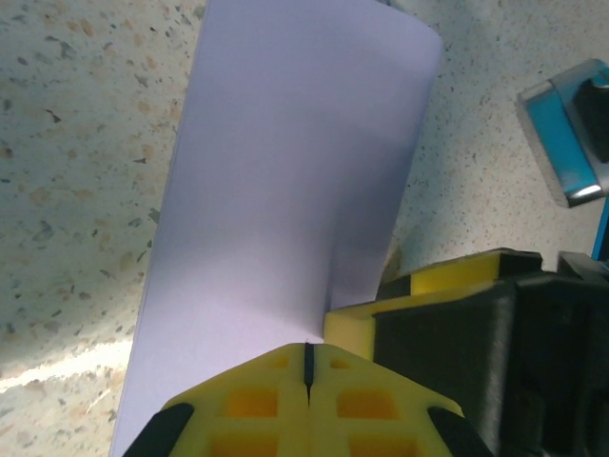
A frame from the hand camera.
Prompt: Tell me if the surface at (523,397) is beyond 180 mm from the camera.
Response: No.

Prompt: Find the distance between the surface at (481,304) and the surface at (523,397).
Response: 2.7 cm.

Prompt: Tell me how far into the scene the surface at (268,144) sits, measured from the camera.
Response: 12.6 cm.

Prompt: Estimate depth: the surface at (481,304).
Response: 9.4 cm.

